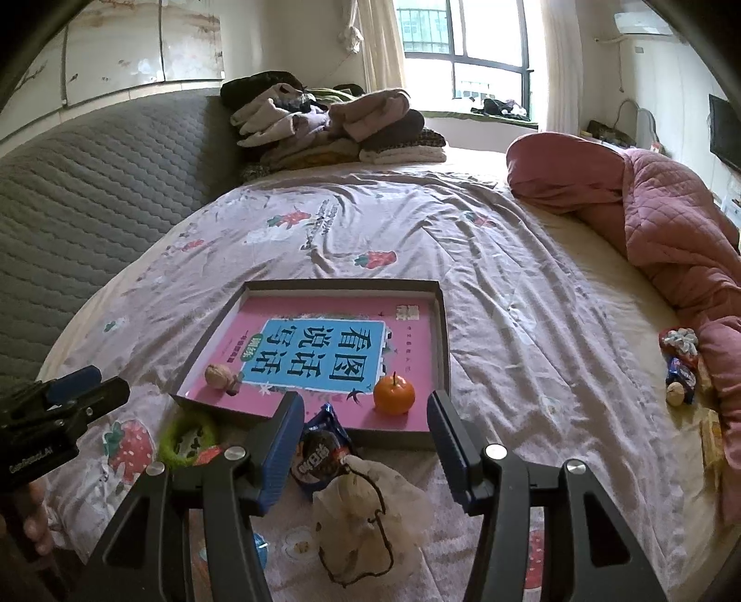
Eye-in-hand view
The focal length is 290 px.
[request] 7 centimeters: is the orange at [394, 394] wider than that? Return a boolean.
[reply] false
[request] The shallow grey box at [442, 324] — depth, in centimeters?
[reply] 33.1 centimeters
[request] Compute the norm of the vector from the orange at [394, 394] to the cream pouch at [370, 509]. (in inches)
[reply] 4.2 inches
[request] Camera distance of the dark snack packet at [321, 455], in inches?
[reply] 7.9 inches
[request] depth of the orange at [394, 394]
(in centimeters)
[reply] 24.8 centimeters
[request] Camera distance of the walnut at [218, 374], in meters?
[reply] 0.286 meters
